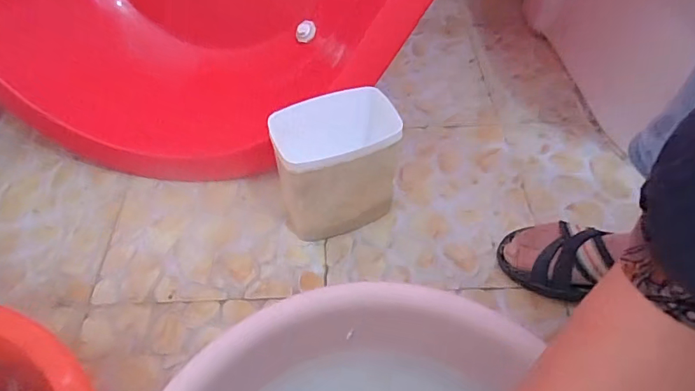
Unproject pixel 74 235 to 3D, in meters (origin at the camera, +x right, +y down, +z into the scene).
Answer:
(-0.375, 0.055, 0.621)

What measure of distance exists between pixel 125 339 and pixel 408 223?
0.387m

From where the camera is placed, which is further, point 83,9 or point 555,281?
point 83,9

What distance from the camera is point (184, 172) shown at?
0.674m

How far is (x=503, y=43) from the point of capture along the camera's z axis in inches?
34.75

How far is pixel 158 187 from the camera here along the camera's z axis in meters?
0.675

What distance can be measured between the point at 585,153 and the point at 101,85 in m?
0.751

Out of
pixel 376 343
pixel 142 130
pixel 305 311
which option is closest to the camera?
pixel 305 311

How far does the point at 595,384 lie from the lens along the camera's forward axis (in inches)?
9.71

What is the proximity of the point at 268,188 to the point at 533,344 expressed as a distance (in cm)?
42.0

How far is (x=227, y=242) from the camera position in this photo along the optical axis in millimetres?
618

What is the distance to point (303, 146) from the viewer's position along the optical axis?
507mm

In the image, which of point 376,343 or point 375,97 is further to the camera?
point 375,97

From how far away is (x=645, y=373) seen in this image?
239 millimetres

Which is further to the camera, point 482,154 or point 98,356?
point 482,154

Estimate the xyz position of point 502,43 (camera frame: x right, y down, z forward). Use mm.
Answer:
(302, -296, 882)

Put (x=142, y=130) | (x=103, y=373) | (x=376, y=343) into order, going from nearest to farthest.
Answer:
1. (x=376, y=343)
2. (x=103, y=373)
3. (x=142, y=130)

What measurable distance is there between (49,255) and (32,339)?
246 millimetres

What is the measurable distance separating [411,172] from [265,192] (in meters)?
0.221

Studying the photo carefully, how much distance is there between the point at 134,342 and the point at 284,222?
0.236 meters

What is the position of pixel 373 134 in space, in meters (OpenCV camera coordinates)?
(0.030, -0.071, 0.520)

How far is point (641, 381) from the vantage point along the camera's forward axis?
23.9cm

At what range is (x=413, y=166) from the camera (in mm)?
694
